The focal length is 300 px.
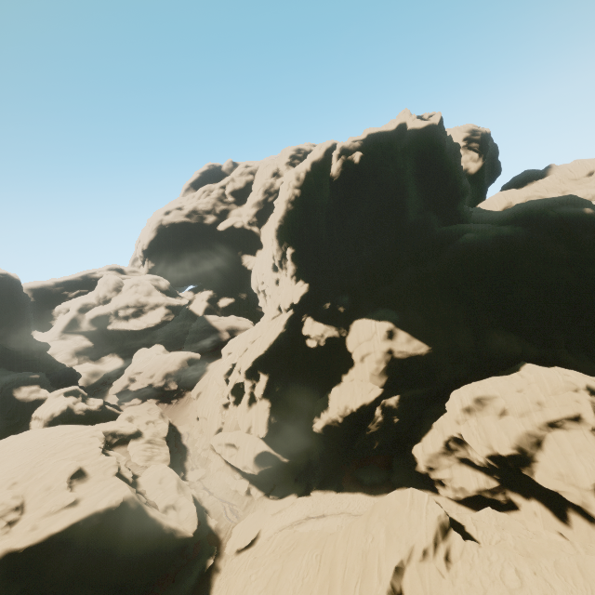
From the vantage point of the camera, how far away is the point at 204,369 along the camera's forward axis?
244 ft

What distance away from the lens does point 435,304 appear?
1593 inches

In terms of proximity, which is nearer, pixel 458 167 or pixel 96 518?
pixel 96 518

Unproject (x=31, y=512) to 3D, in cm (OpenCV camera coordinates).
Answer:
(-2422, 1957, 2705)

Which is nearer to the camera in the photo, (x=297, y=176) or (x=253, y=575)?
(x=253, y=575)

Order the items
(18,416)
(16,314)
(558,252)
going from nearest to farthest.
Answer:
(558,252)
(18,416)
(16,314)

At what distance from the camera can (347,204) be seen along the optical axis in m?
39.7

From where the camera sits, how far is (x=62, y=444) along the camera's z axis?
35562 millimetres

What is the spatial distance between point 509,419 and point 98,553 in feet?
126

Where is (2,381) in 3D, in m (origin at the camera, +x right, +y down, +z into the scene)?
(-48.99, 13.96, 49.38)

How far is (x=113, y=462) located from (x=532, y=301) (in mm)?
53725

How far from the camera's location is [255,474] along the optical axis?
128ft

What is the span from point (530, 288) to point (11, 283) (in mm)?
96837

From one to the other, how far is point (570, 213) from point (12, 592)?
6778 cm

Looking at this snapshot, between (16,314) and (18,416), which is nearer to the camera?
(18,416)

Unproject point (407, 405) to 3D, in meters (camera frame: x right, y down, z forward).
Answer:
(12.93, 12.71, 34.91)

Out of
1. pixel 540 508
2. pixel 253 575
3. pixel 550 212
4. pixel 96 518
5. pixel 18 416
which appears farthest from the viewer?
pixel 18 416

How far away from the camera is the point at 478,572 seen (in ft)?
44.5

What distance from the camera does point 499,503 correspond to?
27.9 metres

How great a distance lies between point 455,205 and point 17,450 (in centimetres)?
7034

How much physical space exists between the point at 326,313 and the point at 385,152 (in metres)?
24.1

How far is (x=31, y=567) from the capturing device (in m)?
24.4

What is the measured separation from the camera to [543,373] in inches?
1092
